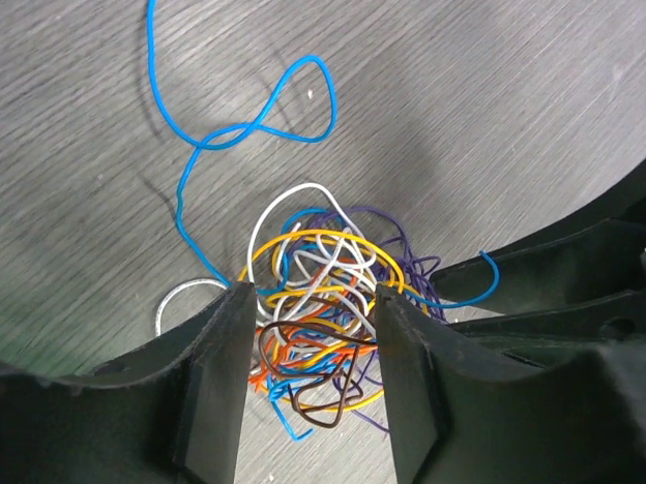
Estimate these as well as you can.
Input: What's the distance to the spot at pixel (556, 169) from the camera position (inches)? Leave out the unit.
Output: 12.0
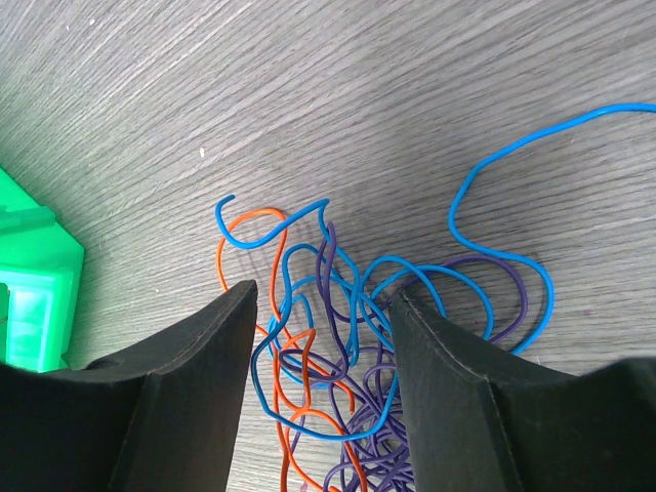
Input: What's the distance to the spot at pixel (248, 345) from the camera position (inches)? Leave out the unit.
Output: 5.3
